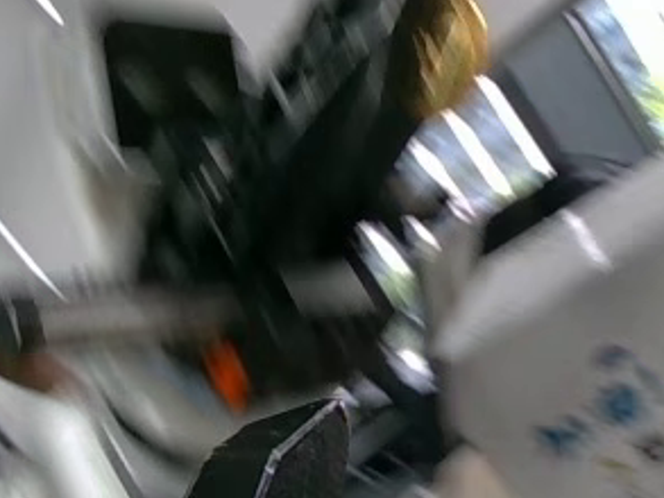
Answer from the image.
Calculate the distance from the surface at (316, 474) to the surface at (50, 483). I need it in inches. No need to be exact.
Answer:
7in
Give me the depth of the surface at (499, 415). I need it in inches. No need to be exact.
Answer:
11in
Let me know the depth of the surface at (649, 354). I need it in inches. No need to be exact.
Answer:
10in
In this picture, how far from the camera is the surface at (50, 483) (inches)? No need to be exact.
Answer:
10in
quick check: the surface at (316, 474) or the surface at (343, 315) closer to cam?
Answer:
The surface at (316, 474)
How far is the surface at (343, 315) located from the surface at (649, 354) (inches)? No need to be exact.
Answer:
5in
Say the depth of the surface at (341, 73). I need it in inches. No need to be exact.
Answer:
6in
